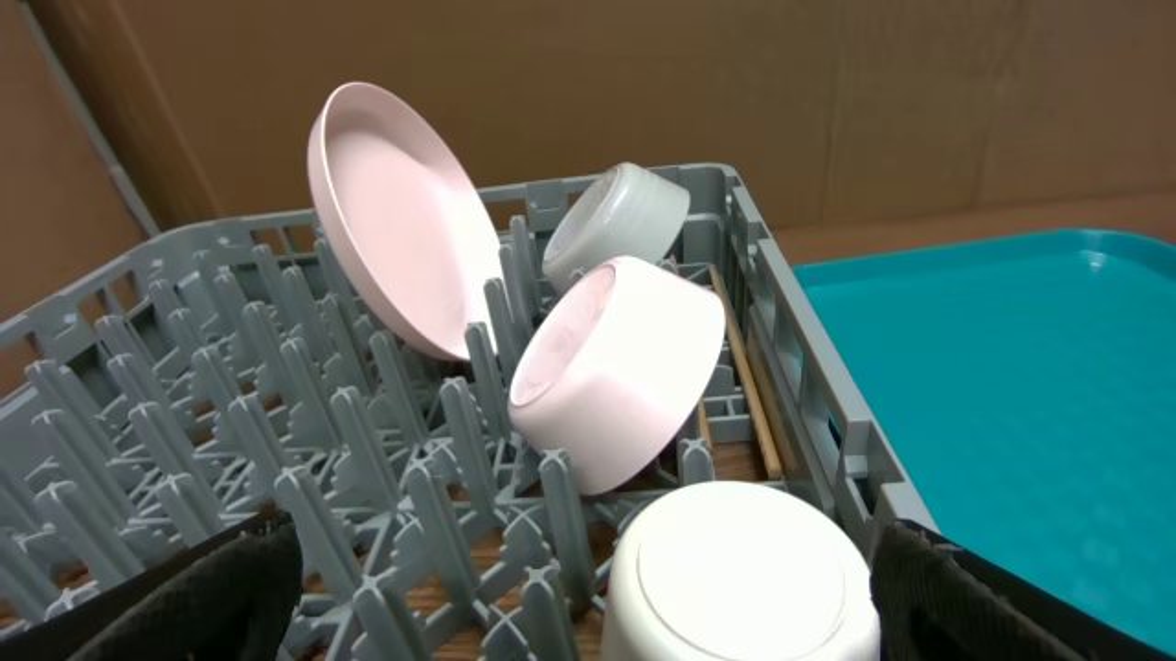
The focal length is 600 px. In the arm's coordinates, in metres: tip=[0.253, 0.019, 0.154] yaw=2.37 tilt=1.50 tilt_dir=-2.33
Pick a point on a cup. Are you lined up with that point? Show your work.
Cup: pixel (737, 579)
Going straight down, the gripper lands: below the image
Offset right in the image ≈ 0.028 m
Offset up in the image ≈ 0.014 m
Image right, in the arm's axes = (cos(yaw), sin(yaw)) = (cos(2.37), sin(2.37)) = (-0.717, 0.697)
Image up, in the arm's axes = (-sin(yaw), cos(yaw)) = (-0.697, -0.717)
Move = offset right × image right + offset up × image up = 0.028 × (-0.717, 0.697) + 0.014 × (-0.697, -0.717) = (-0.030, 0.009) m
Target = tip + move = (0.253, 0.019) + (-0.030, 0.009) = (0.223, 0.028) m
Length of the move = √((-0.030)² + 0.009²) = 0.031 m
Lined up (within 0.02 m)? 0.031 ≥ 0.02, so no
